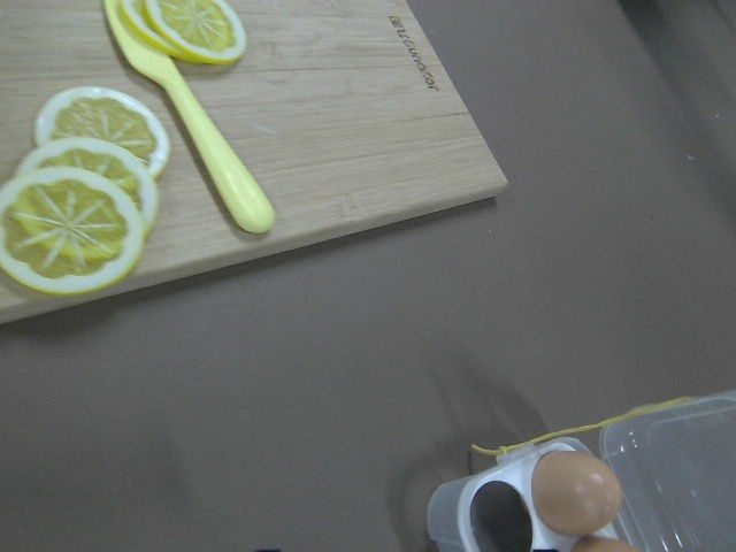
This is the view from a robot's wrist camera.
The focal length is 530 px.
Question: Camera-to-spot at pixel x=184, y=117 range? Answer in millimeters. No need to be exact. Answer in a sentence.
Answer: The spot at pixel x=184, y=117 lies at roughly 281mm from the camera.

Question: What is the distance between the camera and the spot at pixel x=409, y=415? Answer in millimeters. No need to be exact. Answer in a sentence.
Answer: The spot at pixel x=409, y=415 is at a depth of 298mm.

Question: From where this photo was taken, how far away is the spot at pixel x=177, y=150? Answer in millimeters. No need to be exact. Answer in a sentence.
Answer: The range from the camera to the spot at pixel x=177, y=150 is 277mm.

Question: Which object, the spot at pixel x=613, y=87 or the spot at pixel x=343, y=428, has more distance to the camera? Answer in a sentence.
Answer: Ranking the spot at pixel x=613, y=87 and the spot at pixel x=343, y=428 by depth, the farther comes out as the spot at pixel x=613, y=87.

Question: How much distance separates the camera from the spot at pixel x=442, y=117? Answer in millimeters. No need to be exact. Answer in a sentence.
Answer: Seen from the camera, the spot at pixel x=442, y=117 lies at a depth of 389mm.

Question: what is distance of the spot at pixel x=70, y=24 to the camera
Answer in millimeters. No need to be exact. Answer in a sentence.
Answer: The distance from the camera to the spot at pixel x=70, y=24 is 279mm.

